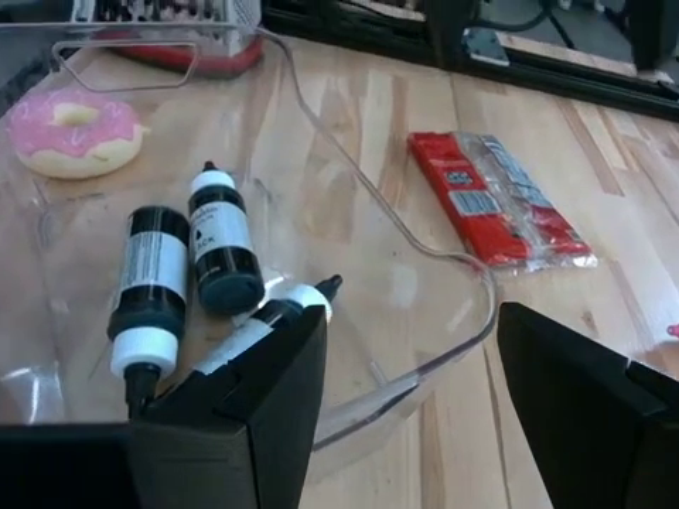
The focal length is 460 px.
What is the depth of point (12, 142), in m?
0.299
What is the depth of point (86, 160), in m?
0.304
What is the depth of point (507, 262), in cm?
33.5
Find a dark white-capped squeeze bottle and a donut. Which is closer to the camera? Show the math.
Dark white-capped squeeze bottle: at (227, 263), depth ~ 24.4 cm
Donut: at (75, 129), depth ~ 31.0 cm
Comparison: 24.4 < 31.0
Closer: dark white-capped squeeze bottle
